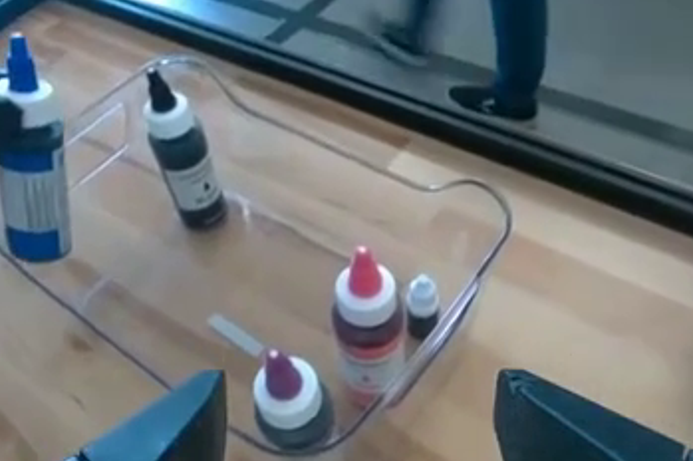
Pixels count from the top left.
> quick one: does the pink nozzle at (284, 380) move right or left to get to the bottle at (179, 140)?
1. left
2. right
1.
> The bottle doesn't move. Which direction in the frame, up or down, does the pink nozzle have to travel to reach it?
1. up
2. down
1.
> In this wrist-camera image, is the pink nozzle closer to the camera than the bottle or farther from it?
1. farther
2. closer
2.
